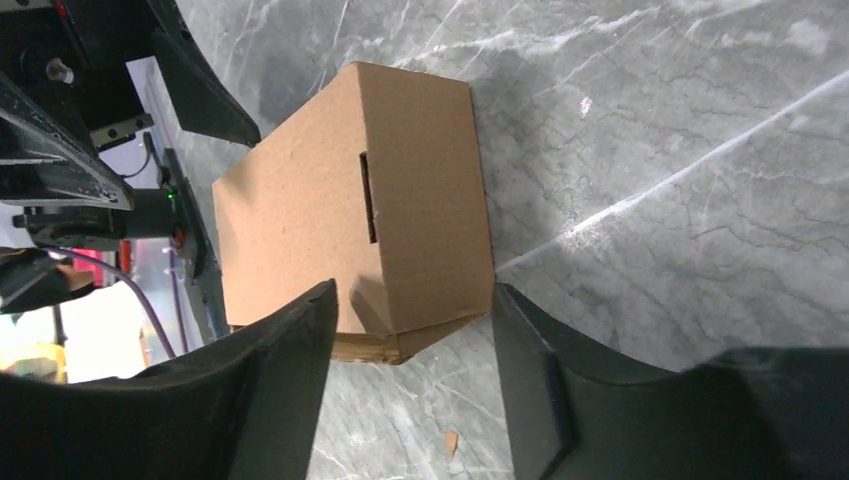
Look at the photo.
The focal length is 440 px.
<question>What's the minimum gripper opening that fits around the box at <351, 204>, in mm? No need to be exact.</question>
<answer>99 mm</answer>
<question>Please tell me the depth of the box at <351, 204> as seen from the camera. Measure in mm. No need to be exact.</question>
<answer>149 mm</answer>
